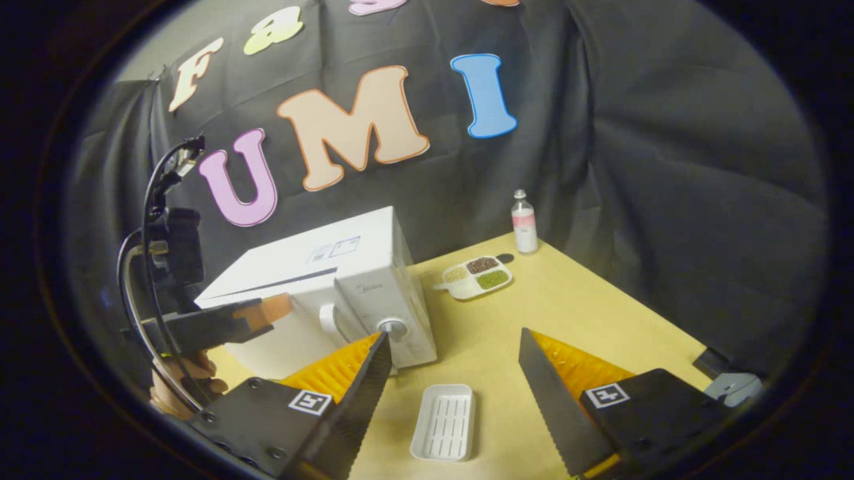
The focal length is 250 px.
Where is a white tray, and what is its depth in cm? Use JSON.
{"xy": [443, 422], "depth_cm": 25.7}
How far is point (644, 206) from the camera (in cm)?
68.5
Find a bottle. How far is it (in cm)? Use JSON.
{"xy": [524, 222], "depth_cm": 64.1}
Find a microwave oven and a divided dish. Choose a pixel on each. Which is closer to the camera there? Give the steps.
Microwave oven: pixel (322, 287), depth: about 29.2 cm
Divided dish: pixel (474, 277), depth: about 62.2 cm
Comparison: 29.2 < 62.2
Closer to the camera: microwave oven
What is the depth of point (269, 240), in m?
0.646
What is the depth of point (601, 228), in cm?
87.6
